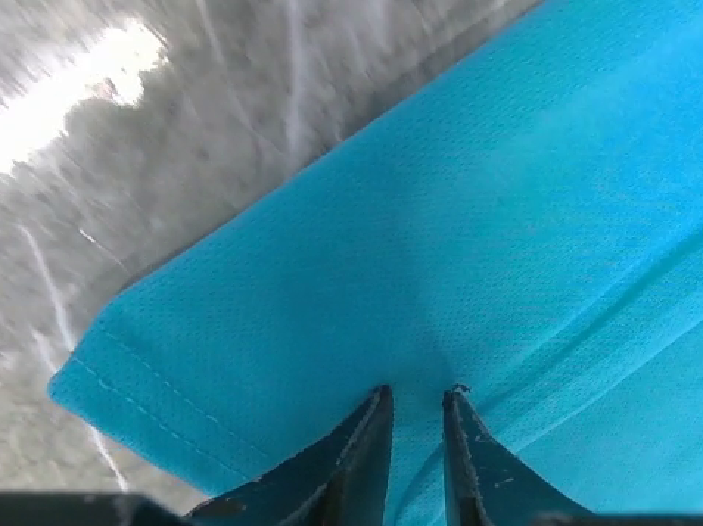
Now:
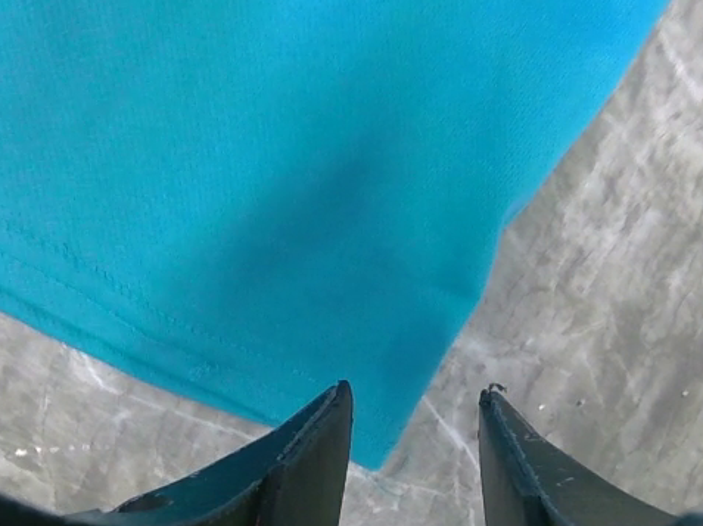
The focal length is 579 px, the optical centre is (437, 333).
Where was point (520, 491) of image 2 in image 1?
on the gripper
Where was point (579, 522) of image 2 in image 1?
on the gripper
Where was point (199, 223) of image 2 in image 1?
out of view
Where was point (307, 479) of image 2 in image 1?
on the gripper
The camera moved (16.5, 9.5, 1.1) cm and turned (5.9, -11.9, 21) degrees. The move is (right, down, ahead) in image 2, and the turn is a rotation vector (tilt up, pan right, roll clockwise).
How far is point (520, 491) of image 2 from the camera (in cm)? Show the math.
In image 1: it moves with the camera, so can't triangulate
Depth ≈ 8.3 cm
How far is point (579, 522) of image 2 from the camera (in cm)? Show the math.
In image 1: it moves with the camera, so can't triangulate
Depth ≈ 7.0 cm
